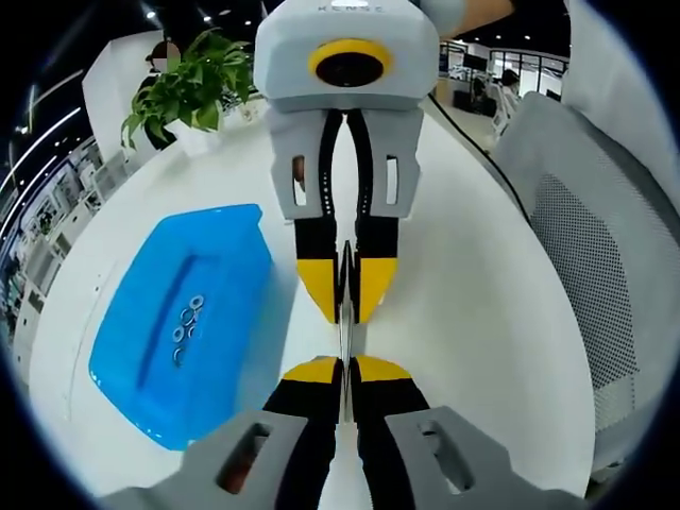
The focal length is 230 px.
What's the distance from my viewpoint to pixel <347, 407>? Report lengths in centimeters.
About 10.9 centimeters from the camera.
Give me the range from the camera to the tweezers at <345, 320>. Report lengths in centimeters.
Somewhere near 14.5 centimeters.
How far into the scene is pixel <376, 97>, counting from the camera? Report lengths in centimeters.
Depth: 8.1 centimeters.
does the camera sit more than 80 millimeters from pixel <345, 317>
Yes.
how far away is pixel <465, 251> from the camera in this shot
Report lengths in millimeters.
I'd estimate 175 millimeters.
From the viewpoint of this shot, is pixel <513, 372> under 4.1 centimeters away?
No.
